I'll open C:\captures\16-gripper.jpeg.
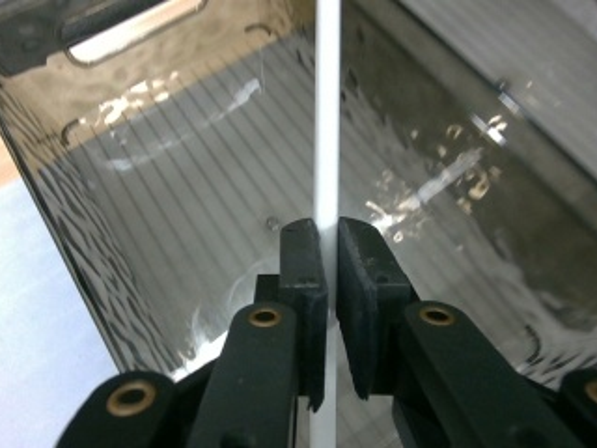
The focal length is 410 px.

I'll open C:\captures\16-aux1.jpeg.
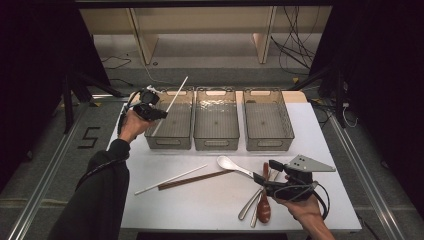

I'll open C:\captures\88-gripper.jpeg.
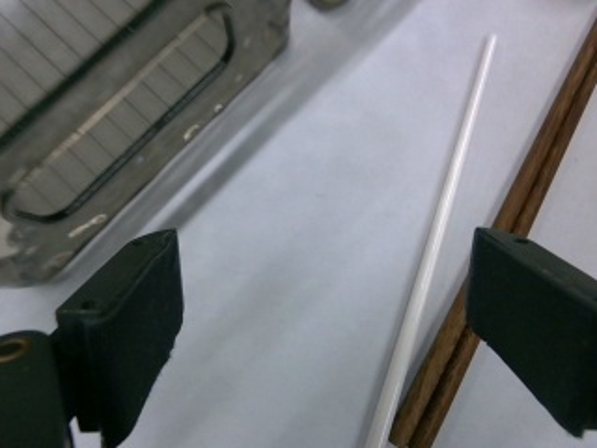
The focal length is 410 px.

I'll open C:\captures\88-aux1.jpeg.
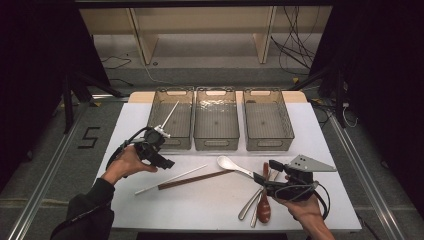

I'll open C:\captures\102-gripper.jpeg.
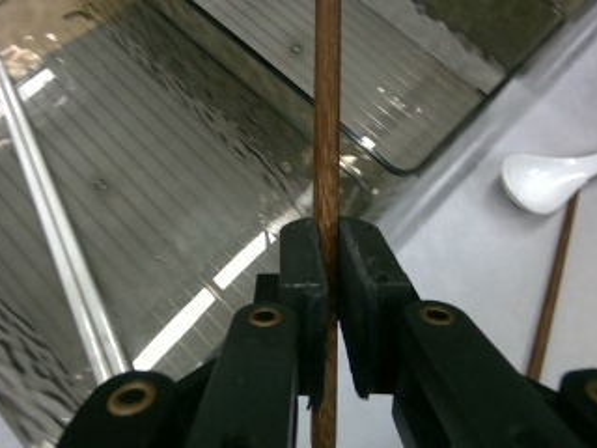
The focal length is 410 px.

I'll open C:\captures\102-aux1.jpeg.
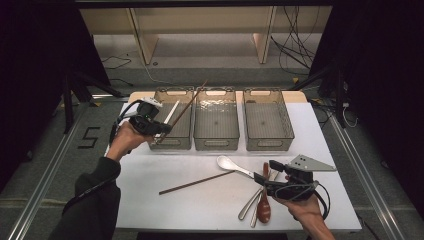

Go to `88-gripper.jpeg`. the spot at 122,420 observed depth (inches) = 3
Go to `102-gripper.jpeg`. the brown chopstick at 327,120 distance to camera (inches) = 3
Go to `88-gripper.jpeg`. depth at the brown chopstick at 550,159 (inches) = 7
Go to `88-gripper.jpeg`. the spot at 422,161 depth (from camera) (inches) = 7
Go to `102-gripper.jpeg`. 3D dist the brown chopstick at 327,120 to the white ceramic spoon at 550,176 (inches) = 10
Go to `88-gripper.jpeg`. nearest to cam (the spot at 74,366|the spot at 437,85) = spot at 74,366
